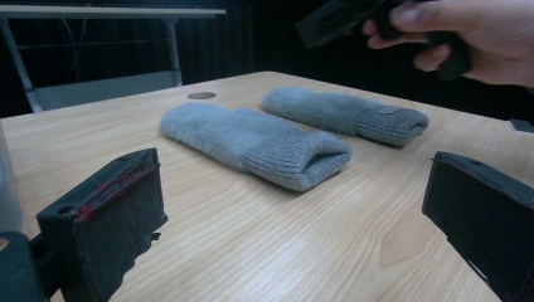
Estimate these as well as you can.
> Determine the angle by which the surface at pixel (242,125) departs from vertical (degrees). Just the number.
85
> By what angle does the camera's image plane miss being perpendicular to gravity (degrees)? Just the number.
63
